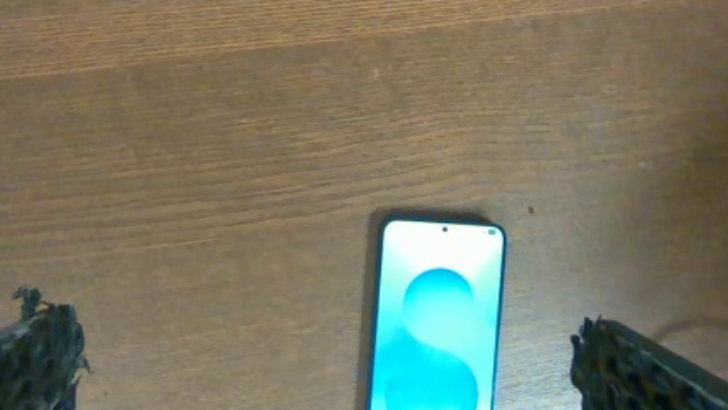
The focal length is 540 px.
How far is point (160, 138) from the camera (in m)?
0.310
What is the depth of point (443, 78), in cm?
33.1
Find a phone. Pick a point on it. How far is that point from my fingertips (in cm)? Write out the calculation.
Where the fingertips would meet: at (333, 344), depth ≈ 9.5 cm
Phone: at (439, 295), depth ≈ 31.8 cm
Forward = object depth − fingertip depth = 31.8 − 9.5 = 22.3 cm
Right of the fingertips ≈ 6.1 cm
Down from the fingertips ≈ 5.0 cm
Straight-line distance = √(forward² + right² + down²) = √(22.3² + 6.1² + 5.0²) = 23.7 cm
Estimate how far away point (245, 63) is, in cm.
31.7
